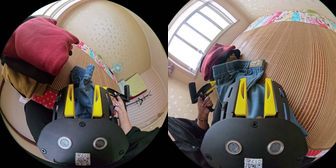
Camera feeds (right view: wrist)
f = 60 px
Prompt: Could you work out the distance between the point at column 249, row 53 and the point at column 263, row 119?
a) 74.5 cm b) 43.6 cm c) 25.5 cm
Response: b) 43.6 cm

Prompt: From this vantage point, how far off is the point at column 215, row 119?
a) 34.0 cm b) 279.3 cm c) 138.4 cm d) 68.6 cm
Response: a) 34.0 cm

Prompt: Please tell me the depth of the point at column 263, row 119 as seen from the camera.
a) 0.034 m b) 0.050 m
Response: b) 0.050 m

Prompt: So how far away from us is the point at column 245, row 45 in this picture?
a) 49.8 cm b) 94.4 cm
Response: a) 49.8 cm

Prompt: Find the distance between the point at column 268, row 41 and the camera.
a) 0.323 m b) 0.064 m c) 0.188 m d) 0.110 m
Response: a) 0.323 m

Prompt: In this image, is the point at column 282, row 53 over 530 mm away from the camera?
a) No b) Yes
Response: a) No

